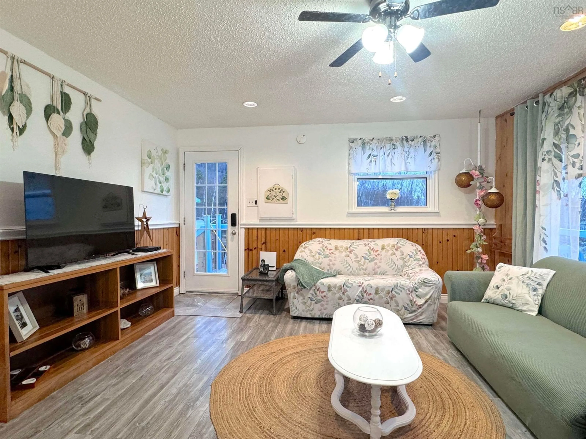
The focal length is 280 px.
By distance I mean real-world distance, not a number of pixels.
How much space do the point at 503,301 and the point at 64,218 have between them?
3445 mm

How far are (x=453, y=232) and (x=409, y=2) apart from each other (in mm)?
2942

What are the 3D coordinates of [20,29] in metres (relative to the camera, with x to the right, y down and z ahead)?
(-1.87, -1.31, 1.92)

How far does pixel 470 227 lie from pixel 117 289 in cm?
403

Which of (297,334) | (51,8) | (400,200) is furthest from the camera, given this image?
(400,200)

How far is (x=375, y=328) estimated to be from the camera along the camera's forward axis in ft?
5.50

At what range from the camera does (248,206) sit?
13.3 feet

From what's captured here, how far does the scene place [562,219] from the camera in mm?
2621

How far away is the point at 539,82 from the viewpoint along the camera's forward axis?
2.62m

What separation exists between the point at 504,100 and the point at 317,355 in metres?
3.29

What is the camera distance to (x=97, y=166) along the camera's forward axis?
2.71 m

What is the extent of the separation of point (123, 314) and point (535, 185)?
4475mm

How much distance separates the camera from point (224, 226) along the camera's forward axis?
4.08m

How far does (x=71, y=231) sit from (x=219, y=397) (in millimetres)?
1629

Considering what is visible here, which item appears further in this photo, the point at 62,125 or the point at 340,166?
the point at 340,166

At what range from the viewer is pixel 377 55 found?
1.72 m

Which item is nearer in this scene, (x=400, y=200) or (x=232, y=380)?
(x=232, y=380)

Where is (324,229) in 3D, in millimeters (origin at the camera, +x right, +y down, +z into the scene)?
(448, 138, 3902)

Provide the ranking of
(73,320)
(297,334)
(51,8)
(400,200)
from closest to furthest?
(51,8) < (73,320) < (297,334) < (400,200)

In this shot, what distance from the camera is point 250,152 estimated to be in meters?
4.03

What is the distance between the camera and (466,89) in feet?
9.05

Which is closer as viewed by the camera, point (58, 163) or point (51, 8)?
point (51, 8)

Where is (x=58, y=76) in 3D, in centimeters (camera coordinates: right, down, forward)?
(-194, -119, 231)
